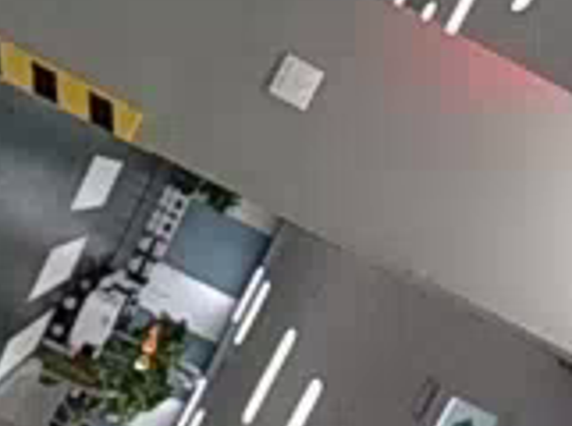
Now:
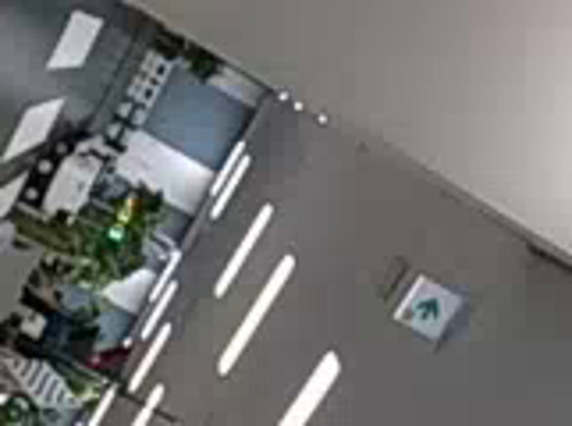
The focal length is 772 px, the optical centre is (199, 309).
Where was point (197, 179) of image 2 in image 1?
[218, 307]
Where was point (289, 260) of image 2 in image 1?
[316, 385]
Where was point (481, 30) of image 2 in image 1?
[490, 158]
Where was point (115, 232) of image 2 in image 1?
[140, 364]
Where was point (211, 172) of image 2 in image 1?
[232, 299]
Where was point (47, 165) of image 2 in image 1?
[72, 301]
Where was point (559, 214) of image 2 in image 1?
out of view
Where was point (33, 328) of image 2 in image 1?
out of view
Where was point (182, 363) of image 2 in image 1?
out of view
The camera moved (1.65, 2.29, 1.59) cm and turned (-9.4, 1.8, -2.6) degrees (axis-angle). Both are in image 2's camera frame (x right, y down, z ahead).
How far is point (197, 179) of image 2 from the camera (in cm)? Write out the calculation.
In image 1: (218, 307)
Lens distortion: small
With the camera's turn undone = (218, 307) rotated by (9.4, -1.8, 2.6) degrees = (197, 180)
Shift in y = 180 - 179 = 1 px, too small to triangulate
Depth ≈ 1402.5 cm
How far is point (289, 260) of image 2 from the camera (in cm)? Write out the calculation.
In image 1: (316, 385)
Lens distortion: small
With the camera's turn undone = (316, 385) rotated by (9.4, -1.8, 2.6) degrees = (290, 263)
Shift in y = 263 - 260 = 3 px, too small to triangulate
Depth ≈ 700.5 cm
